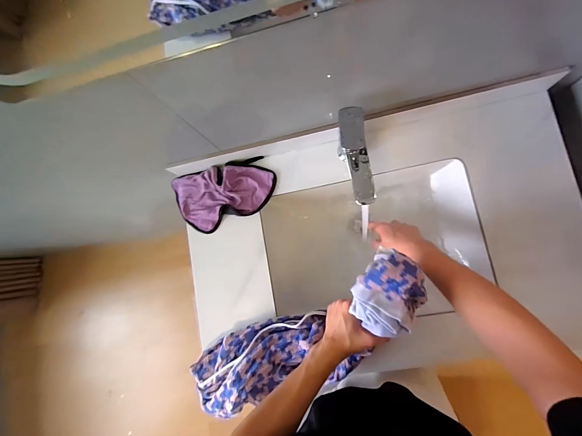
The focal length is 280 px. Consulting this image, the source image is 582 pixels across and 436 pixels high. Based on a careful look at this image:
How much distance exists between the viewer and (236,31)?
2.201 ft

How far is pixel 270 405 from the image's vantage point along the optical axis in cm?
40.9

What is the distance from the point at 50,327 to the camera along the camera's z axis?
60.54 inches

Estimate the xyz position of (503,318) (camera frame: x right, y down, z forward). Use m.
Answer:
(0.268, 0.127, 0.358)

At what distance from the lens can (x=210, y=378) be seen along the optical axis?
0.568 metres

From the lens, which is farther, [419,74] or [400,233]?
[419,74]

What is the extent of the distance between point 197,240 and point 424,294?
0.471 m

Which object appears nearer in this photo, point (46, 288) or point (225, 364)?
point (225, 364)

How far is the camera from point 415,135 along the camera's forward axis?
597 millimetres

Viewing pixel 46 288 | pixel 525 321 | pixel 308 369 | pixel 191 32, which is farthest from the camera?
pixel 46 288

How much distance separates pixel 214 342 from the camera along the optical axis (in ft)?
2.003

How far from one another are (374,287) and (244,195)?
35.1cm

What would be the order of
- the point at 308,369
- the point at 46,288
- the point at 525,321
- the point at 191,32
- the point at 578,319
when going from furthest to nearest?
the point at 46,288 > the point at 191,32 > the point at 578,319 > the point at 308,369 > the point at 525,321

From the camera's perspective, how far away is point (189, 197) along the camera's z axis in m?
0.660

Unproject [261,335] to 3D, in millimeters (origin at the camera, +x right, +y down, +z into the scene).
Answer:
(-59, 234, 563)

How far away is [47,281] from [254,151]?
1.733 meters

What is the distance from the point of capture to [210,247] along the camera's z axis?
2.124 feet

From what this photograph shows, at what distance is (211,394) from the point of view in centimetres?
56.1

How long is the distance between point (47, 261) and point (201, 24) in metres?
1.751

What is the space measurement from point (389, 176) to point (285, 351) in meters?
0.448

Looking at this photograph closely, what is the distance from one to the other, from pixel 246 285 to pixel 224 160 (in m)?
0.287

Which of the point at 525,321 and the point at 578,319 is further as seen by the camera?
the point at 578,319

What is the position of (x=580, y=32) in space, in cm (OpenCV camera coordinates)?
(49.5, -31.8, 48.5)
